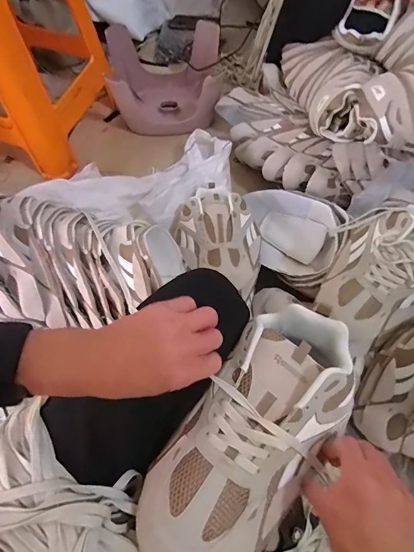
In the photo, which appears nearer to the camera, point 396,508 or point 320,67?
point 396,508

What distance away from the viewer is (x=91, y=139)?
0.992 meters

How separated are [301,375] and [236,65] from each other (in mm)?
1097

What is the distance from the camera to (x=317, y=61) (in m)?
0.810

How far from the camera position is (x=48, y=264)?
58.9cm

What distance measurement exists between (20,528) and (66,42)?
4.030 ft

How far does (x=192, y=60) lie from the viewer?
1.015 m

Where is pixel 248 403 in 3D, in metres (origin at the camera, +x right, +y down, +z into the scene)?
(0.037, 0.115, 0.319)

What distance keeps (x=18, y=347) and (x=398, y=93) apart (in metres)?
0.713

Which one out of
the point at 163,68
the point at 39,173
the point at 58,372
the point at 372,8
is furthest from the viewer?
the point at 163,68

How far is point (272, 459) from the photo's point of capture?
312mm

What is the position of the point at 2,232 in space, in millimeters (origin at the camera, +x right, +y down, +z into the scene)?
(-335, -72, 586)

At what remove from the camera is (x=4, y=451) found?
312mm

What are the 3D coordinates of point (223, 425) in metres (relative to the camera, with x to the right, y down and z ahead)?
(0.014, 0.133, 0.316)

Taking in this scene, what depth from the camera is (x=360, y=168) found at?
780mm

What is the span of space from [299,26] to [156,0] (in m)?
0.615

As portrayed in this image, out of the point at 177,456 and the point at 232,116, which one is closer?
the point at 177,456

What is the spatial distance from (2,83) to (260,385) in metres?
0.831

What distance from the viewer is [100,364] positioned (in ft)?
0.887

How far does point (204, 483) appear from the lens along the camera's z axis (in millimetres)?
291

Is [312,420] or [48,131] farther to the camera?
[48,131]

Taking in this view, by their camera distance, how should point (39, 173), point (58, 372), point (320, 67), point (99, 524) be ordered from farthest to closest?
point (39, 173)
point (320, 67)
point (99, 524)
point (58, 372)

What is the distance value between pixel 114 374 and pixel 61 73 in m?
1.166
